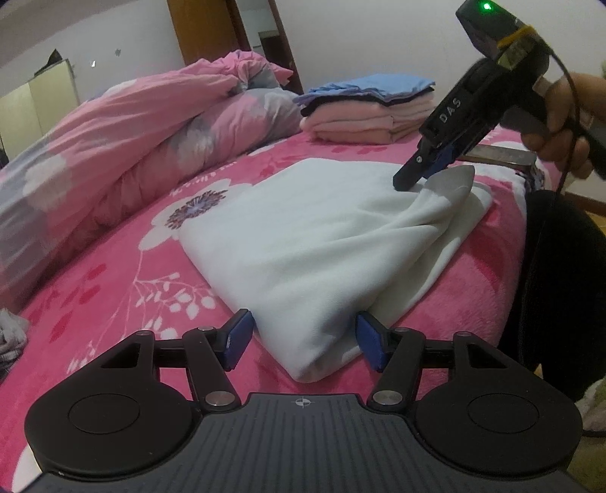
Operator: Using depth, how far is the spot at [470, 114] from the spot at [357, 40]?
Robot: 174.9 cm.
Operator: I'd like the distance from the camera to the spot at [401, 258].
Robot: 16.1 cm.
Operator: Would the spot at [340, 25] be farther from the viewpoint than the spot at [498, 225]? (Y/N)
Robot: Y.
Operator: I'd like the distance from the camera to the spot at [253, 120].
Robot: 79.2 cm.
